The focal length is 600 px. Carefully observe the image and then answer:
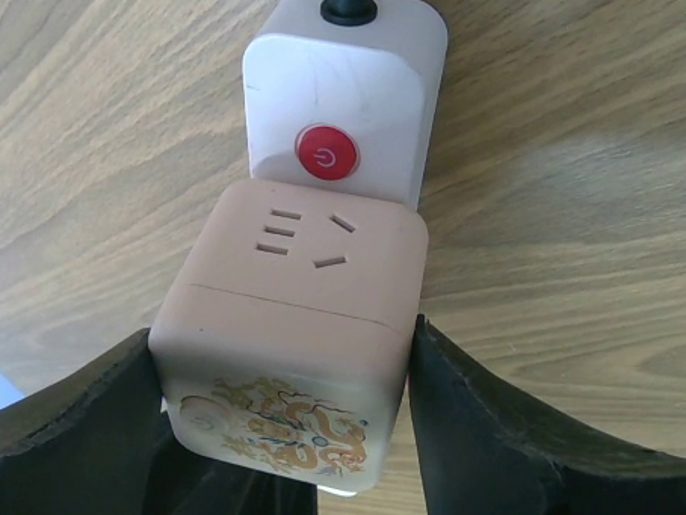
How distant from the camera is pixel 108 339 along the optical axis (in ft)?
1.296

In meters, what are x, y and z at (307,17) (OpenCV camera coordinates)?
(-0.009, -0.058, 0.144)

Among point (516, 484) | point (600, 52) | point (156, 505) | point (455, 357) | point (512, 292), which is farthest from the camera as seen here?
point (512, 292)

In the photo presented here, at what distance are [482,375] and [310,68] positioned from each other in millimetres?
82

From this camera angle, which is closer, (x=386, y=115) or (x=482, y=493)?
(x=482, y=493)

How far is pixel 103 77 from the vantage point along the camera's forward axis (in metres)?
0.222

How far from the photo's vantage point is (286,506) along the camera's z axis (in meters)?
0.196

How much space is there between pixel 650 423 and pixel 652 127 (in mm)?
118

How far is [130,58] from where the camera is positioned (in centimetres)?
20.9

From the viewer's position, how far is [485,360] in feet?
0.763

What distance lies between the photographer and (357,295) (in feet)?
0.443

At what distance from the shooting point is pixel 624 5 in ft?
0.433

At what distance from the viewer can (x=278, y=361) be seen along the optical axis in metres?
0.125

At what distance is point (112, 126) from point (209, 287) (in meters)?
0.136

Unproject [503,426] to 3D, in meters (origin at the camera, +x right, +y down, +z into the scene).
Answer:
(0.022, 0.024, 0.084)

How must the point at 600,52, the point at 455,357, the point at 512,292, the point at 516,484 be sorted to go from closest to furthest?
the point at 516,484
the point at 455,357
the point at 600,52
the point at 512,292

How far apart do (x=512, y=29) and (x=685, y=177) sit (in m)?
0.056

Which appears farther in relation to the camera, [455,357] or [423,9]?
[423,9]

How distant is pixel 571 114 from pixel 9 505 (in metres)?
0.145

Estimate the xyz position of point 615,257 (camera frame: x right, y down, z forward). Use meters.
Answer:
(0.078, 0.000, 0.175)

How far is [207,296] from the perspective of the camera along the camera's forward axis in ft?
0.437

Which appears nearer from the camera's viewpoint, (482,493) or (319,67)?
(482,493)

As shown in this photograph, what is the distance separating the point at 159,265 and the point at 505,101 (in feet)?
0.652
